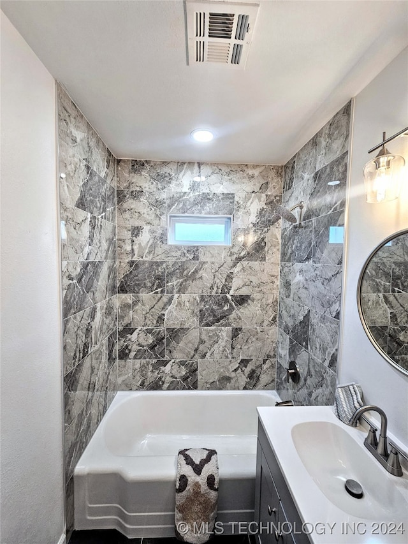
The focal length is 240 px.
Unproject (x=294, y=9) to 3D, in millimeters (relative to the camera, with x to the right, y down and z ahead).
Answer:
(323, -938, 851)

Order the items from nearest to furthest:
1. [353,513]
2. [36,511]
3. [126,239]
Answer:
[353,513] < [36,511] < [126,239]

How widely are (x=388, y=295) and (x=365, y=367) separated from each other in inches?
15.1

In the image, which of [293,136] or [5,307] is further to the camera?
[293,136]

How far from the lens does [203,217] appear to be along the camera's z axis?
89.7 inches

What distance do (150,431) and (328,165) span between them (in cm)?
262

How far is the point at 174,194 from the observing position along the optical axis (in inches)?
87.4

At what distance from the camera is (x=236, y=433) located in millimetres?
2250

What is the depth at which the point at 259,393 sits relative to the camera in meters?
2.31

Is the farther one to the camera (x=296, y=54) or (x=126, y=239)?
(x=126, y=239)

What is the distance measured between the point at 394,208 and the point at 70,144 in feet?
5.57

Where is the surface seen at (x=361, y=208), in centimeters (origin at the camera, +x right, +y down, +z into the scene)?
(81, -33, 122)

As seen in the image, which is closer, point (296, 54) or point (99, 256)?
point (296, 54)

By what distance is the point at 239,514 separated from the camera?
150 centimetres

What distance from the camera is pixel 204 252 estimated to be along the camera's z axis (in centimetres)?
226

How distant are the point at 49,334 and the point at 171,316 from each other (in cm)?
118

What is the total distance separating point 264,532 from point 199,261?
1.80 m

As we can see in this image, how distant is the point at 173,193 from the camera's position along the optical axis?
2.22 metres

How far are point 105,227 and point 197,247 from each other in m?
0.81

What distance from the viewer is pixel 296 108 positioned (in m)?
1.41

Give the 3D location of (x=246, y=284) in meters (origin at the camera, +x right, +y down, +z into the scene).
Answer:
(0.41, 0.12, 2.30)

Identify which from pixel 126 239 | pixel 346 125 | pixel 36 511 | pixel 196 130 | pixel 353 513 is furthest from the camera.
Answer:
pixel 126 239

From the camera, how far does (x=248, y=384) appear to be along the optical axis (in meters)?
2.36
